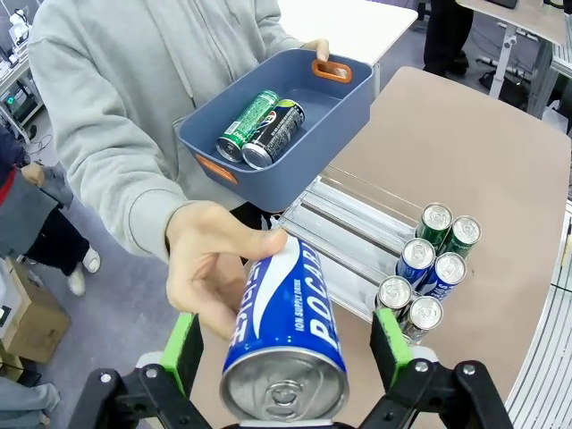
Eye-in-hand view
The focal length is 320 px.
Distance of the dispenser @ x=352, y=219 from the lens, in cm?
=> Roughly 66.6 cm.
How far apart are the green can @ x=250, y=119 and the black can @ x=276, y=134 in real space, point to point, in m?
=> About 0.057 m, straight-line.
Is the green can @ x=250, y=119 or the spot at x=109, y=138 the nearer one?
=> I'd say the spot at x=109, y=138.
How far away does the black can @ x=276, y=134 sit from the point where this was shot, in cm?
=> About 45.5 cm from the camera.
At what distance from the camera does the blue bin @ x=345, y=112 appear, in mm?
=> About 439 mm.
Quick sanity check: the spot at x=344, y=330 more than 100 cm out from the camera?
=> no
